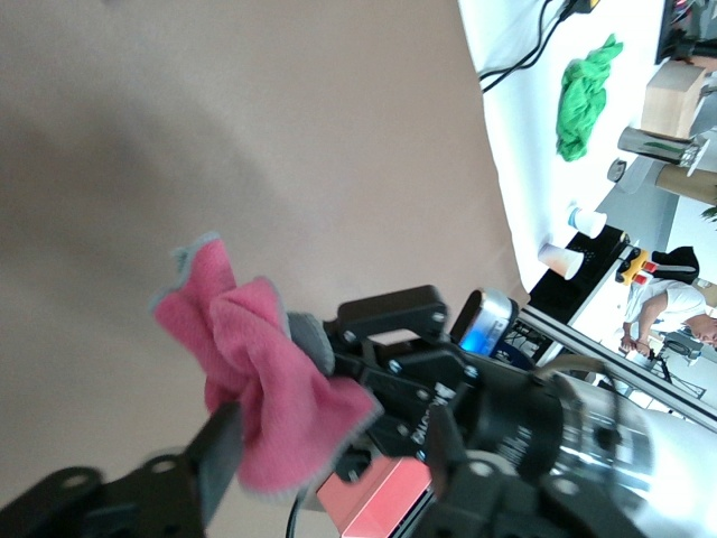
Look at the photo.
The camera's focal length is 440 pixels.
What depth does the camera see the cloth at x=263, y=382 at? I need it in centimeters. Around 19.2 cm.
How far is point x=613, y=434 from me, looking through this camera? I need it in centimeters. The depth is 22.3 cm.
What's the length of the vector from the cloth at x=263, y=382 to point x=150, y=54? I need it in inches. ~12.3 in
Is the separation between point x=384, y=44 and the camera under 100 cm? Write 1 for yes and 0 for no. 1
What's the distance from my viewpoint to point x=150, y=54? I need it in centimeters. Approximately 35.7 cm.
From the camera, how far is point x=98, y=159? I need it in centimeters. 36.5 cm or so.
